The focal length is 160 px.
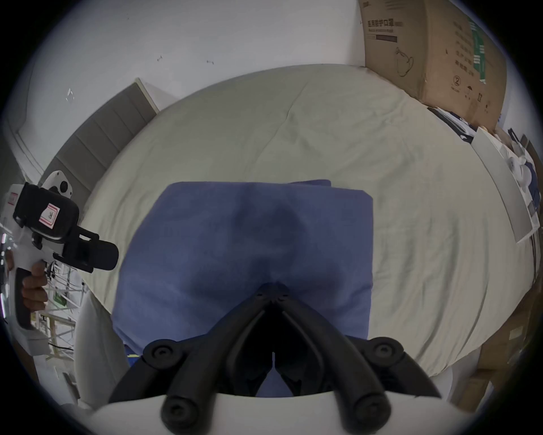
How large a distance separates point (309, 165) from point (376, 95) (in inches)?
14.46

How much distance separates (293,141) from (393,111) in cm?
26.3

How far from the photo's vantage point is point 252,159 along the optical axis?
22.2cm

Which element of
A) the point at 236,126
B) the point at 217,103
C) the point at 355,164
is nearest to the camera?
the point at 355,164

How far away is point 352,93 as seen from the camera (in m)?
0.299

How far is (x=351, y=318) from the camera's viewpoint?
0.337 feet

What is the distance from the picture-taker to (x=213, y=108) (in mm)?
411

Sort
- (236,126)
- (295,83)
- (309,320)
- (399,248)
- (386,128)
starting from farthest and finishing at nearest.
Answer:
(295,83) > (236,126) > (386,128) > (399,248) > (309,320)

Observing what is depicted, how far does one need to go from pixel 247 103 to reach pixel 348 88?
11.25 inches

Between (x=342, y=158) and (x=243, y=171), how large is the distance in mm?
135

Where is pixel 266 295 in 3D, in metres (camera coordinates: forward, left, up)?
(0.086, 0.003, -0.045)

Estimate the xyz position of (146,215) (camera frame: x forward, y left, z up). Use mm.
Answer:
(220, 211, 4)

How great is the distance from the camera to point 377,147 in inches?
7.41

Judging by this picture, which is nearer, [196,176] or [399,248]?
[399,248]

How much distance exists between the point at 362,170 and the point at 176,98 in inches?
52.48

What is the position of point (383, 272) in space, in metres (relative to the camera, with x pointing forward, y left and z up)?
(0.115, -0.100, -0.048)

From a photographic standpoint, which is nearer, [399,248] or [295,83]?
[399,248]

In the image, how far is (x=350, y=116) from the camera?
0.239 meters

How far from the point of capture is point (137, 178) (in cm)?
30.8

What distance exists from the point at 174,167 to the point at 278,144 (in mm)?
206

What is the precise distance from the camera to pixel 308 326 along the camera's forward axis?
0.058m

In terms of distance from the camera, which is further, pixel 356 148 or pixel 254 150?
pixel 254 150

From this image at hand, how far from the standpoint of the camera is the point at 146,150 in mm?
405
